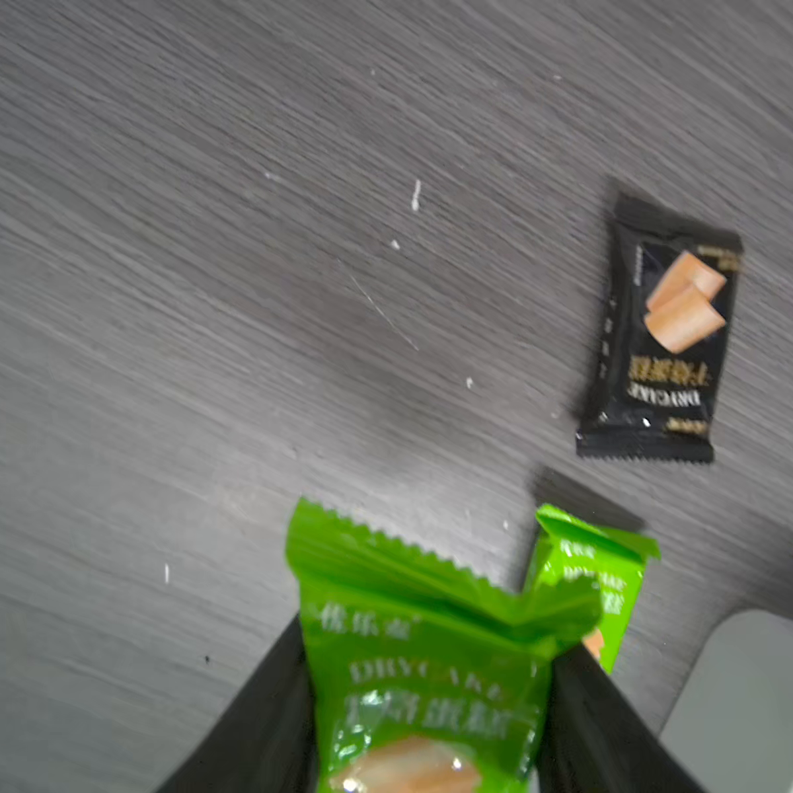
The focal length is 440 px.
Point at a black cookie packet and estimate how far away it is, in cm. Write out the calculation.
Location: (674, 257)
Endpoints: (603, 325), (726, 343)
Apparent size = √((726 − 603)² + (343 − 325)²) = 124 px
True size ≈ 4.5 cm
Distance = focal length × true size ÷ apparent size = 440 × 4.5 ÷ 124 = 16.0 cm
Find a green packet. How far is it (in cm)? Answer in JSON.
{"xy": [431, 651], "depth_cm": 6.5}
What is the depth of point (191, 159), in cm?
15.3
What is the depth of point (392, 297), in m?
0.165
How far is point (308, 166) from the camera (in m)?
0.156
